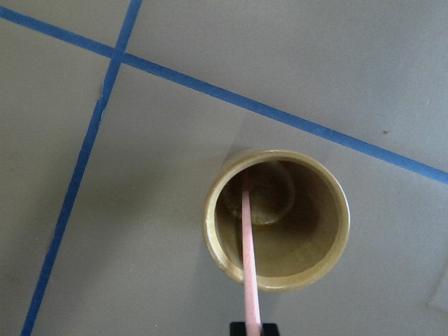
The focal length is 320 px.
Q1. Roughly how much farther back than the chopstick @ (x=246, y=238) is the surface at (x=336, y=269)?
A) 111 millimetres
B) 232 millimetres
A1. A

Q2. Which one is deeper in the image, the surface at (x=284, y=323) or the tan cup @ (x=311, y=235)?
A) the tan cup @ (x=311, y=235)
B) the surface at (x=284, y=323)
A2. B

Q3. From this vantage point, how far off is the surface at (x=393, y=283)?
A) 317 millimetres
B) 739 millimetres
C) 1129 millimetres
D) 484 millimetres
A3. A

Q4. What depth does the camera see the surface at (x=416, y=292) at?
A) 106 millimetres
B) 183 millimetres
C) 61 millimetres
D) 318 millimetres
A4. D

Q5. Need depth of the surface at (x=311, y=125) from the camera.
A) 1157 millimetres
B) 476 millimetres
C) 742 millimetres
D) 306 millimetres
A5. D

